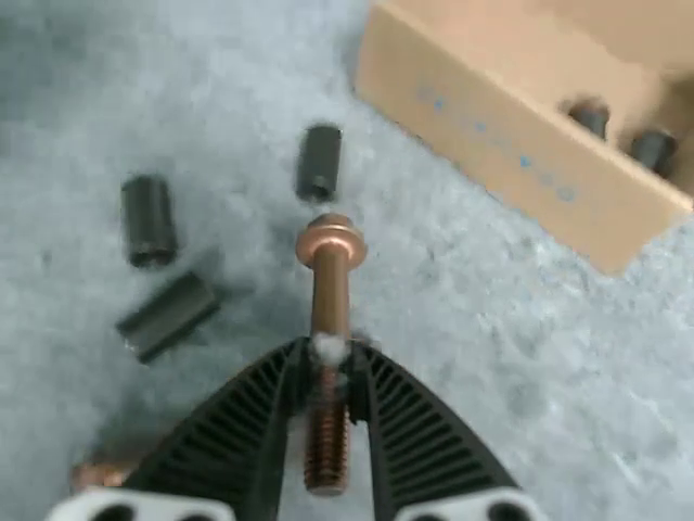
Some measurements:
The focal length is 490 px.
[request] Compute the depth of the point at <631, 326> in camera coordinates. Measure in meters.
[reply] 0.209
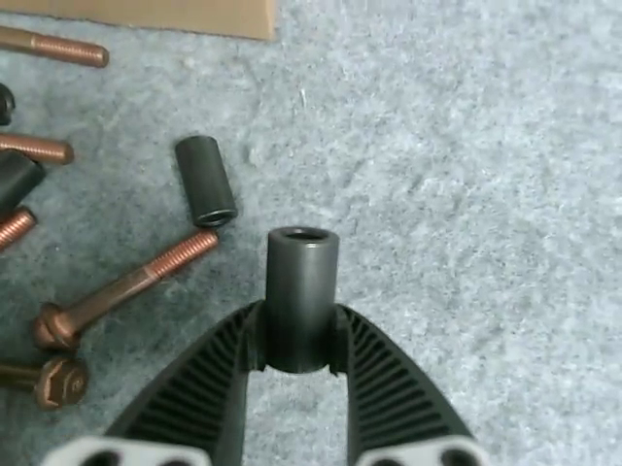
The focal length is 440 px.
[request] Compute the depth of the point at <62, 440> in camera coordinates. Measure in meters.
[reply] 0.162
